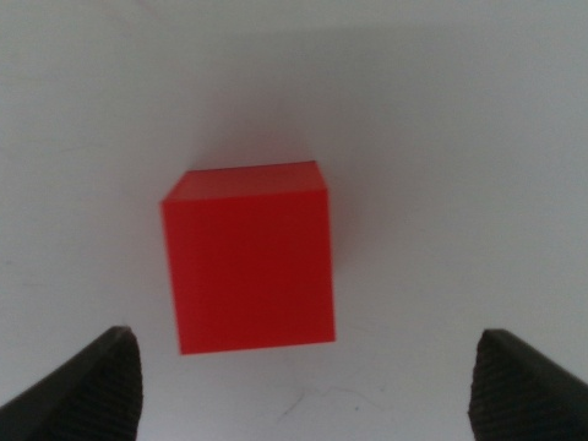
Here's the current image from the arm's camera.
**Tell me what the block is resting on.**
A pale, flat surface

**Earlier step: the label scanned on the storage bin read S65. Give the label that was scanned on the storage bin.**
S65

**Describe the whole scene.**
A plain red cube sits on a pale, greyish-white surface with a few faint marks. Two dark gripper fingers show at the lower left and lower right corners. Nothing else is on the visible part of the surface.

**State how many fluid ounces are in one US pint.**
One US pint is 16 US fluid ounces.

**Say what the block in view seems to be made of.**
It looks like smooth plastic, though the photo doesn't make that certain.

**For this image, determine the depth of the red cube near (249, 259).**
Its depth is about 16.0 centimetres.

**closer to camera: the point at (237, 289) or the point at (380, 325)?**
Going with the point at (237, 289).

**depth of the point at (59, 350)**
Roughly 22.2 centimetres.

